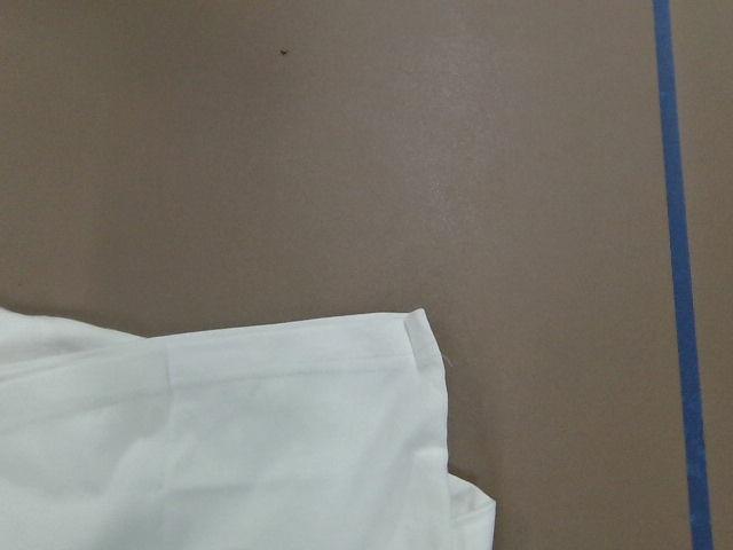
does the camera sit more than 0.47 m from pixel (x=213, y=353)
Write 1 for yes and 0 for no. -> 0
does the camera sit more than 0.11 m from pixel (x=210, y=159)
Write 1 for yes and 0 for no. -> 1
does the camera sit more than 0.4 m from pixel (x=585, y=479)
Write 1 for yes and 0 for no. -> 0
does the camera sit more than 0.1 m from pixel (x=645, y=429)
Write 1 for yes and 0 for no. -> 1
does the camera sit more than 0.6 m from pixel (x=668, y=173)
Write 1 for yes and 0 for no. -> 0
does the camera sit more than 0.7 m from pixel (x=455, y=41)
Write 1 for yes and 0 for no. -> 0
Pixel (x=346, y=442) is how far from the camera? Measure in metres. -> 0.241
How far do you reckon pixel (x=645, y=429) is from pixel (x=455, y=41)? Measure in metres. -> 0.225
